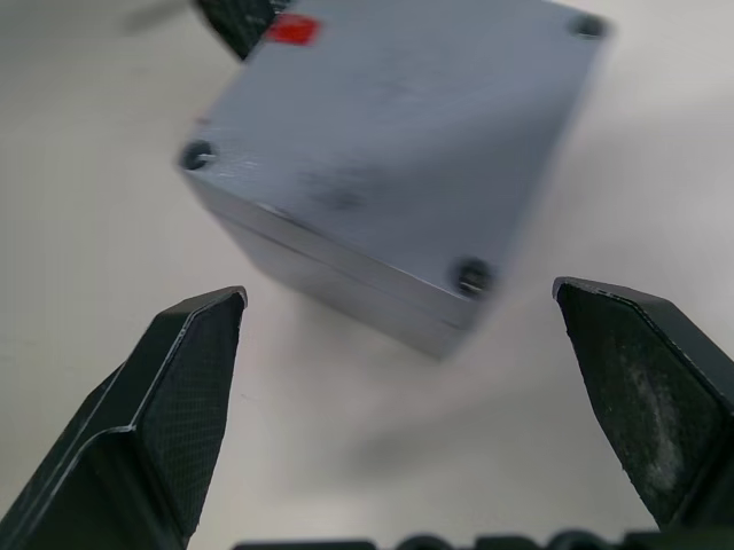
Of the two, pixel (465,398) and pixel (611,312), the one nearest the camera is pixel (611,312).
Pixel (377,457) is at a depth of 4.6 inches.
Relative to the camera, pixel (451,180) sits at a depth of 3.6 inches.
Taking depth into account, pixel (465,398) and pixel (611,312) are 2.0 inches apart.
Of pixel (470,274) and pixel (711,437), the one in front from the camera's view is pixel (711,437).
From where the picture was taken, pixel (413,305) is about 3.9 inches away.
